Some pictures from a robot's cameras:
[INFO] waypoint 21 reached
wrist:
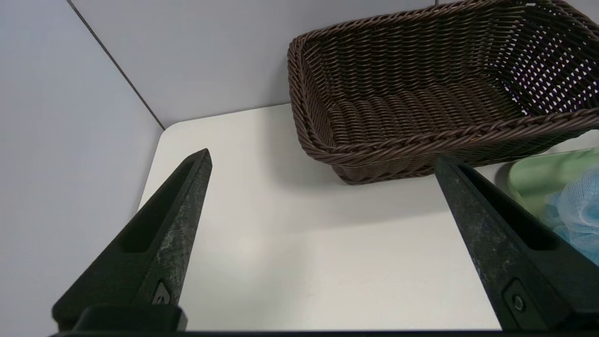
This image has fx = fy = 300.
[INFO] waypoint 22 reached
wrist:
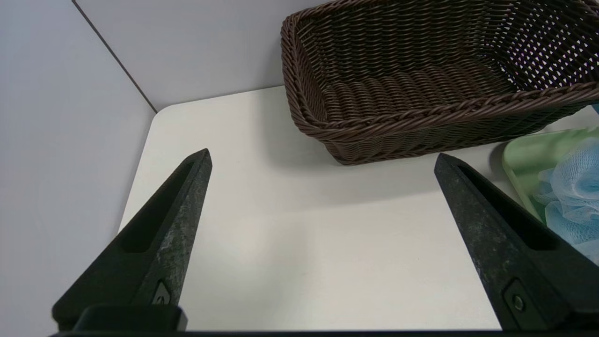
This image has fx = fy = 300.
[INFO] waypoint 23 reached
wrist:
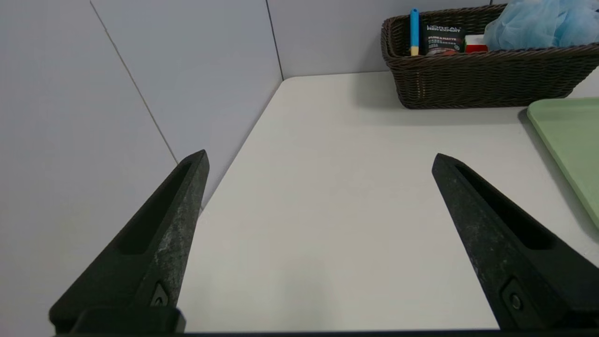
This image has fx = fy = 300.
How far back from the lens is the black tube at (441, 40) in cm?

Its depth is about 49.9 centimeters.

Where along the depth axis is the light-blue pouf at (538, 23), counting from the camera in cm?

38.2 centimeters from the camera.

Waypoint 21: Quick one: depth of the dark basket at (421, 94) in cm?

The dark basket at (421, 94) sits about 40.3 centimeters away.

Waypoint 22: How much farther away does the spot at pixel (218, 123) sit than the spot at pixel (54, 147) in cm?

13.8 centimeters more distance.

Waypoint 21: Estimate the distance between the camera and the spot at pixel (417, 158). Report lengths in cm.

Approximately 28.6 centimeters.

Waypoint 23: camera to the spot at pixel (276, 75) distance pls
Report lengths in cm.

Roughly 66.3 centimeters from the viewpoint.

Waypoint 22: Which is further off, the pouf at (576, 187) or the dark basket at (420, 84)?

My answer is the dark basket.

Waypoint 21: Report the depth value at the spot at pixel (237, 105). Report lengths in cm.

Roughly 45.9 centimeters.

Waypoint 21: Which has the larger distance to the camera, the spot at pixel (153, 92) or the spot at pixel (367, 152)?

I think the spot at pixel (153, 92).

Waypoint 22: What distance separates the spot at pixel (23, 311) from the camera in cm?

I'd estimate 23.8 centimeters.

